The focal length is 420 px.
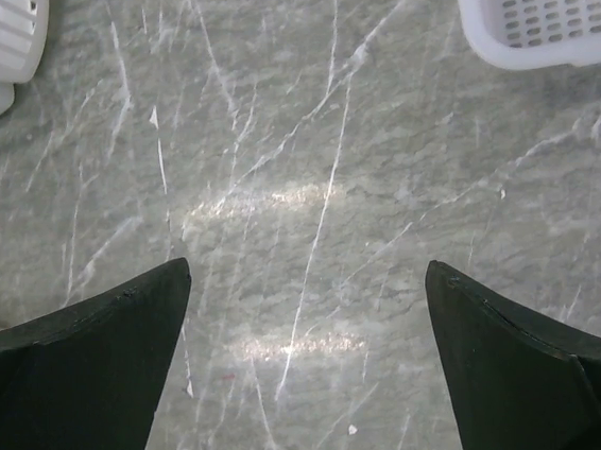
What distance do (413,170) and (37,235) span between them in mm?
448

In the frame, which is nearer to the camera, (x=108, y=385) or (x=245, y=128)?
(x=108, y=385)

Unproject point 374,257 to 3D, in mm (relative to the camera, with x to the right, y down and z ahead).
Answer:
(70, 31, 394)

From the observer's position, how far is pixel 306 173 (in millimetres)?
413

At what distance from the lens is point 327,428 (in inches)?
16.21

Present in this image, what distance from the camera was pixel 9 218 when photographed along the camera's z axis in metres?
0.530

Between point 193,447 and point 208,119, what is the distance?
0.354 m

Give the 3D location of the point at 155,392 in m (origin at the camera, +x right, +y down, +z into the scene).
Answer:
(-0.043, 0.049, 0.125)

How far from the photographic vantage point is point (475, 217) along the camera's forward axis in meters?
0.366

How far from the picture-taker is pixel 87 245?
0.495 meters

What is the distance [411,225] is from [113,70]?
14.72 inches

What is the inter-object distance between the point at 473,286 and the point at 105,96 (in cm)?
48.6

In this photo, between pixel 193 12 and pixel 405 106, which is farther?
pixel 193 12

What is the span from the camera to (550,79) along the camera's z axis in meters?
0.346

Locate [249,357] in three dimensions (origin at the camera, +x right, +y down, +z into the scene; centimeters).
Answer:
(-5.3, 13.6, 43.5)

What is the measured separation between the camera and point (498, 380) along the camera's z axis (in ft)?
0.289

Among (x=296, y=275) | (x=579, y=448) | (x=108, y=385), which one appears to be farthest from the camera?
(x=296, y=275)

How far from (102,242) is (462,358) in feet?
1.525

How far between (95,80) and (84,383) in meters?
0.485

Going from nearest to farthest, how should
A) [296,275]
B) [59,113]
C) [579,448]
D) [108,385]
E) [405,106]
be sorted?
[579,448]
[108,385]
[405,106]
[296,275]
[59,113]

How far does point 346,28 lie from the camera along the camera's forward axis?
1.306 ft

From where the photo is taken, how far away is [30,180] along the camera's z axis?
51.9cm

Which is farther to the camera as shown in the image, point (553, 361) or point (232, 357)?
point (232, 357)
